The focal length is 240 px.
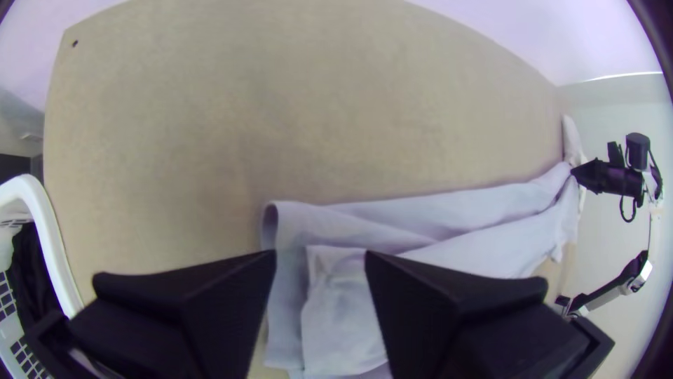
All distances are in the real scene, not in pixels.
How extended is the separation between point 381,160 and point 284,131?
0.236 feet

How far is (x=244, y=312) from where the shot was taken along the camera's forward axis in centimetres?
7.4

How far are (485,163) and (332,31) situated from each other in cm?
20.1

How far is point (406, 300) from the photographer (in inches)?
2.66

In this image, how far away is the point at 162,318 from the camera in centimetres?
3.9

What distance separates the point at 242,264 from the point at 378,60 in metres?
0.175

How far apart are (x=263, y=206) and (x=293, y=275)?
0.045 metres

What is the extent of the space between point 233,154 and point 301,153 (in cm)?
4.2

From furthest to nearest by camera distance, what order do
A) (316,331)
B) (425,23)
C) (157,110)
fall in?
1. (425,23)
2. (316,331)
3. (157,110)

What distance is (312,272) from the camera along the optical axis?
14.0 cm

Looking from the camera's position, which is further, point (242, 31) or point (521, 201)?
point (521, 201)

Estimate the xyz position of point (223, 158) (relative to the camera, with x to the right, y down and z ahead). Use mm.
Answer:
(-57, -21, 136)

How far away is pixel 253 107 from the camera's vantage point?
140mm

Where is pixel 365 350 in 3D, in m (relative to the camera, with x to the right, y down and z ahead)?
(0.035, 0.119, 0.154)

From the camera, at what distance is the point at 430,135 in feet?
0.610

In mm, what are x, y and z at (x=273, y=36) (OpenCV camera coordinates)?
(-32, -109, 141)

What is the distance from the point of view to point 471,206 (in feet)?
0.652

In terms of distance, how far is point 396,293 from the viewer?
7.5 centimetres

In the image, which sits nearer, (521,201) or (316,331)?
(316,331)

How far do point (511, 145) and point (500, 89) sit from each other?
0.252 ft

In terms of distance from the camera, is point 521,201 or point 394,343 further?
point 521,201

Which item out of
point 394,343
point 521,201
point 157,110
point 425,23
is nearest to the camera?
point 394,343

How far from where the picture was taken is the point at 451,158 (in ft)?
0.639
